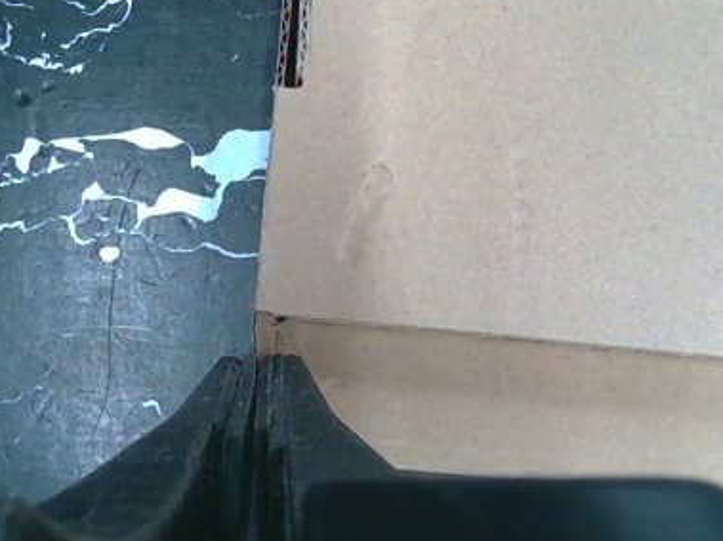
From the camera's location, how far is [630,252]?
13.6cm

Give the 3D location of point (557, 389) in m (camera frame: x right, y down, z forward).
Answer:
(0.040, 0.024, 0.157)

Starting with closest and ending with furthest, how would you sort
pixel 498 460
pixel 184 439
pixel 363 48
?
pixel 184 439 → pixel 363 48 → pixel 498 460

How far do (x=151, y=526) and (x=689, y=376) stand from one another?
0.129m

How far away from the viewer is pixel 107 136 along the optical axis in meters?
0.161

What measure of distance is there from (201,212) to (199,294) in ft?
0.059

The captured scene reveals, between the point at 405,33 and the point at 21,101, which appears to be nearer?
the point at 405,33

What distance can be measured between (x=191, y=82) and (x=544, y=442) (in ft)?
0.351

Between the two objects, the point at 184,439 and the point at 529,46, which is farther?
the point at 529,46

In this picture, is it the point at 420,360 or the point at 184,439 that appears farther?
the point at 420,360

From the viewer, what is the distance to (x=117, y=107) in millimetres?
161

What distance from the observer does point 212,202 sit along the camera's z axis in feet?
0.536

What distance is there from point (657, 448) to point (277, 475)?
0.330ft

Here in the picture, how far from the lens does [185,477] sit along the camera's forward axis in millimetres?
83

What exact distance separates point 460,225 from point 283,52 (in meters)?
0.044

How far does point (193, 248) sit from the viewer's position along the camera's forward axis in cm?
16.4

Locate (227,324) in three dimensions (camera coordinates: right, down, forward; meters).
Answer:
(-0.030, 0.012, 0.165)

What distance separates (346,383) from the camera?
0.148 m

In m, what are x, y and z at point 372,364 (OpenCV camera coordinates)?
(0.002, 0.019, 0.149)

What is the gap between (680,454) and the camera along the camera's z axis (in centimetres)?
16.1

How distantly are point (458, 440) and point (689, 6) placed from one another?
9.0 centimetres

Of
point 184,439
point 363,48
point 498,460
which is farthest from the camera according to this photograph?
point 498,460

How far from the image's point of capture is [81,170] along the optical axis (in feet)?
0.529
